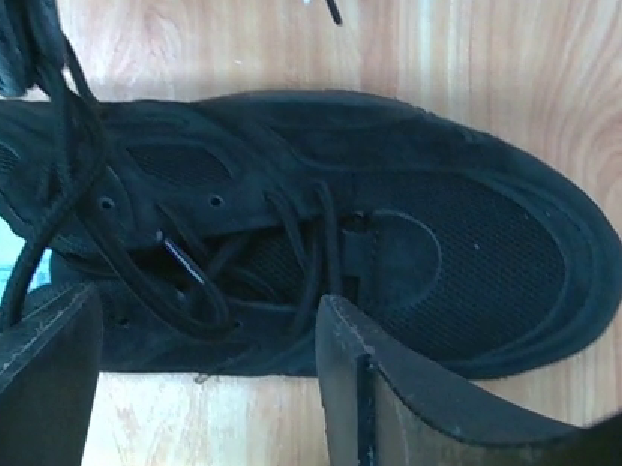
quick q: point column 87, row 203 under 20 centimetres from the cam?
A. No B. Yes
B
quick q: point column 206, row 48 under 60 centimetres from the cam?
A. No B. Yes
B
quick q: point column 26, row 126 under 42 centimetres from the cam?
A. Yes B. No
A
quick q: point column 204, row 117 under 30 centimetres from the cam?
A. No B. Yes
B
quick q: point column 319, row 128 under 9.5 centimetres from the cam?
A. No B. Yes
A
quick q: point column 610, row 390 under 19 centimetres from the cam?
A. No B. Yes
A
